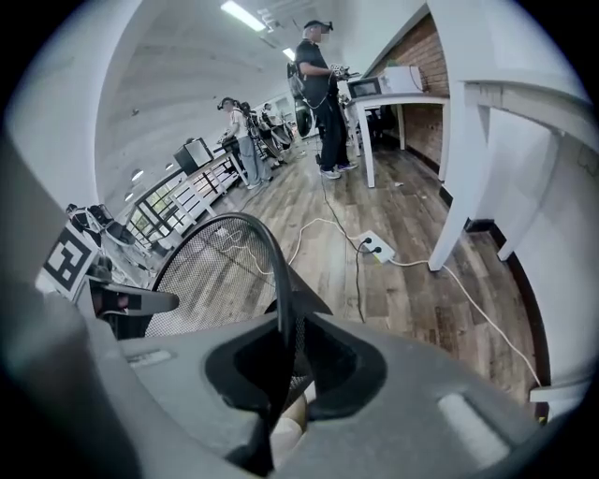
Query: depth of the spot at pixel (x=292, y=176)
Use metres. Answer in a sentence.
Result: From the viewpoint of this photo, the spot at pixel (x=292, y=176) is 2.165 metres away.
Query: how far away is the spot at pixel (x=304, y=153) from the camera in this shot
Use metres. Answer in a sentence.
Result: The estimated depth of the spot at pixel (x=304, y=153) from the camera is 3.123 metres.
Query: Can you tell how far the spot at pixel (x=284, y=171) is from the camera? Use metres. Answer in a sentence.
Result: The range from the camera to the spot at pixel (x=284, y=171) is 2.538 metres.
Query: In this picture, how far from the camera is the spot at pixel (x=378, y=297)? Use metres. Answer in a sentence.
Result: The photo places the spot at pixel (x=378, y=297) at a depth of 0.584 metres.
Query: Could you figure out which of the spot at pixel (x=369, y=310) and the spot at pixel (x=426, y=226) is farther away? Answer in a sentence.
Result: Between the spot at pixel (x=426, y=226) and the spot at pixel (x=369, y=310), the one that lies farther from the camera is the spot at pixel (x=426, y=226).
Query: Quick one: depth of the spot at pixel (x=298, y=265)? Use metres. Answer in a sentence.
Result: The photo places the spot at pixel (x=298, y=265) at a depth of 0.883 metres.
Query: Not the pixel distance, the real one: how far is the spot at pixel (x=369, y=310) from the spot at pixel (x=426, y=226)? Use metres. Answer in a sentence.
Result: A string stretched from the spot at pixel (x=369, y=310) to the spot at pixel (x=426, y=226) would measure 0.648 metres.
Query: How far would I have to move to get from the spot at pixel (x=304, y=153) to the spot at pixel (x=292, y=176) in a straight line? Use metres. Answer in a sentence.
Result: A straight line from the spot at pixel (x=304, y=153) to the spot at pixel (x=292, y=176) would be 1.451 metres long.
